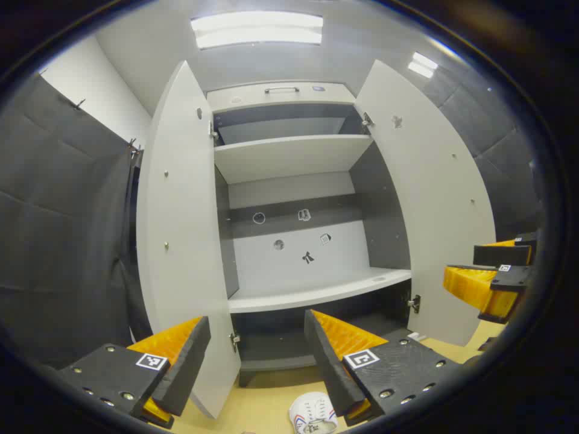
Q1. please estimate depth for the spot at [408, 189]
Report lengths in centimeters. Roughly is fine. Don't use digits.
A1. Forty-two centimetres

Q2. Checking: how far is the handle at [281, 88] from my camera right now in centimeters? Roughly is fine. Don't use digits.
A2. Fifty-eight centimetres

Q3. At what distance from the camera does the tall white shoe cabinet at [292, 157] appear in centimeters? Roughly is fine. Don't use digits.
A3. Sixty-one centimetres

